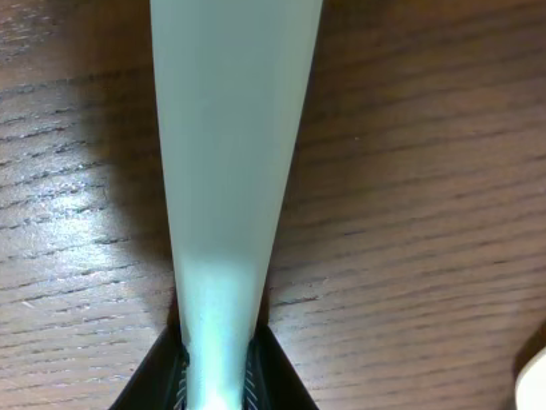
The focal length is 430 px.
farther from camera (pixel (341, 11) vs pixel (326, 382)): pixel (326, 382)
pixel (119, 266) depth (from camera): 0.08 m
real distance pixel (119, 266) to pixel (326, 382): 0.06 m
line length pixel (341, 11) to pixel (482, 238): 0.05 m
